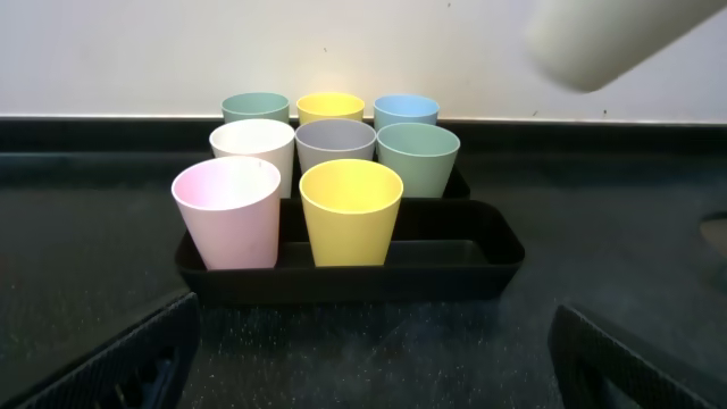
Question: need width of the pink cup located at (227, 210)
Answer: About 3 in across.

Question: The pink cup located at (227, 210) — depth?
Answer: Close to 10 in.

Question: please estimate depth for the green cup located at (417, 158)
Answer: The depth is 13 in.

